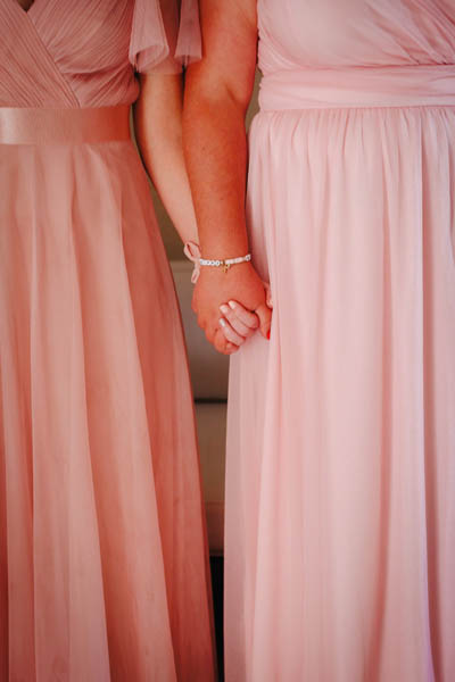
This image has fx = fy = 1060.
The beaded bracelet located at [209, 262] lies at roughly 1.39 metres from the camera.
